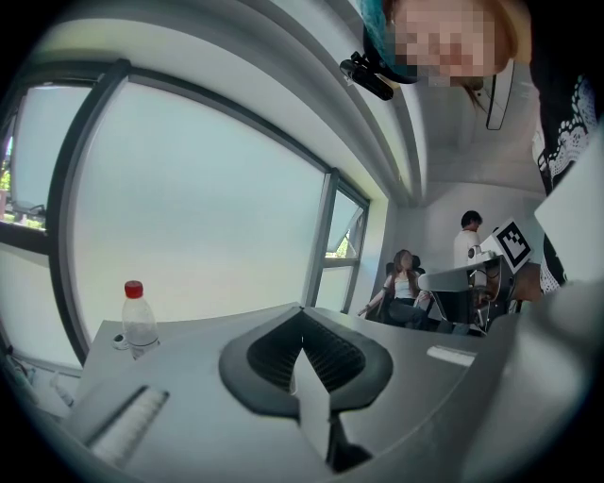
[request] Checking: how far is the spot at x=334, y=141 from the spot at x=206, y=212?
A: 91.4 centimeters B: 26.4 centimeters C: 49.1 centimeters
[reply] A
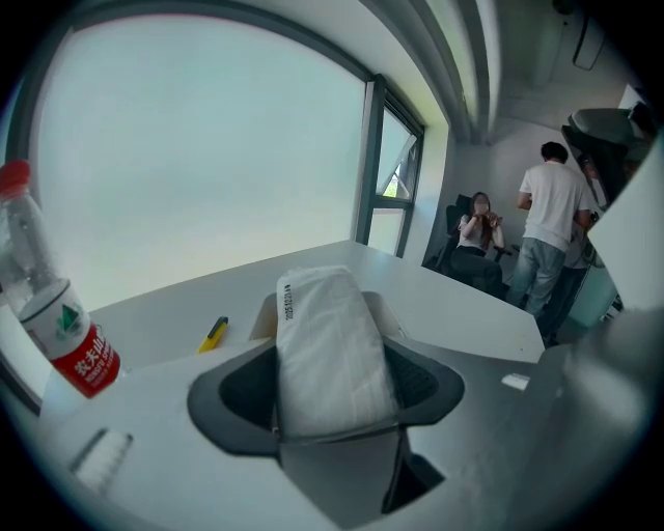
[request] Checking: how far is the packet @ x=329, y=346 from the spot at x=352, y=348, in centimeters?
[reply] 1.1 centimeters
